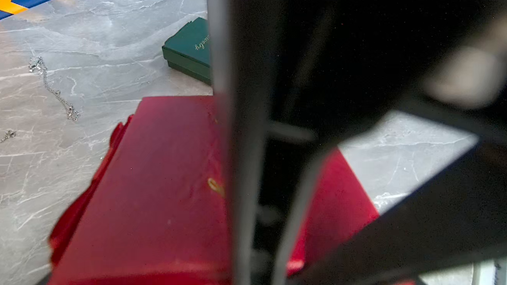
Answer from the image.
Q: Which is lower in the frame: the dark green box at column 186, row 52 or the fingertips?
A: the fingertips
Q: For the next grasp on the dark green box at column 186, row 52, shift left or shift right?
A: left
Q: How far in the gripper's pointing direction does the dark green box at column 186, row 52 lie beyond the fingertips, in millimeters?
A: 272 mm
